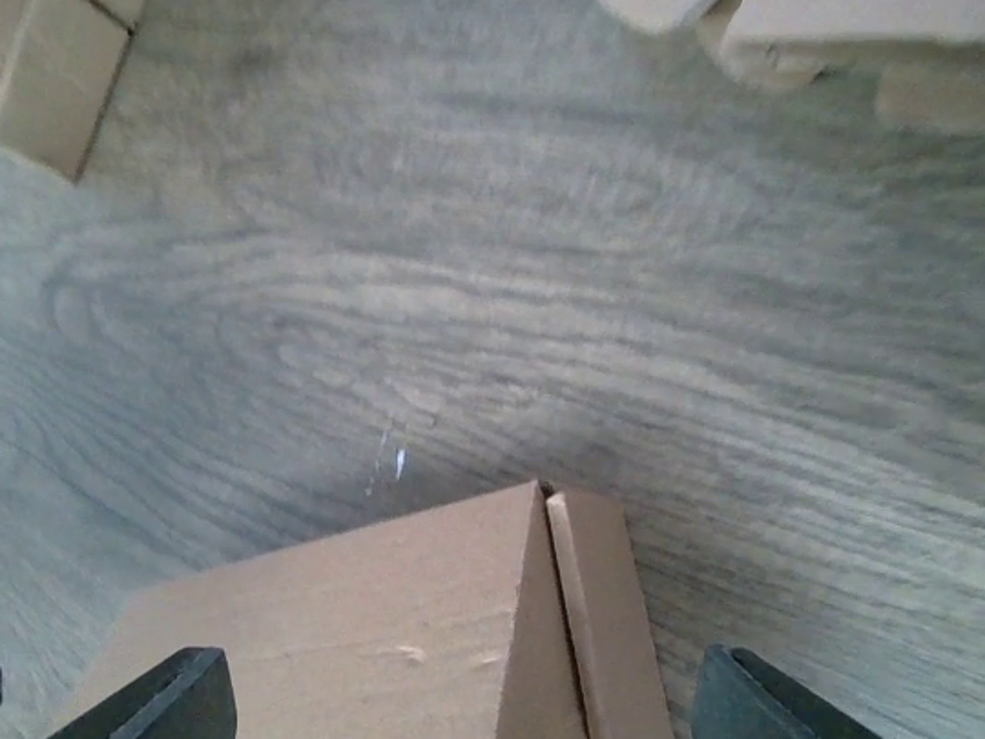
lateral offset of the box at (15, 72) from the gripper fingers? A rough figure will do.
I'd say 24 cm to the left.
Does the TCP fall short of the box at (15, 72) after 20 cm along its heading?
Yes.
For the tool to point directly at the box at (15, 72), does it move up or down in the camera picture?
Go up to aim at the box at (15, 72).
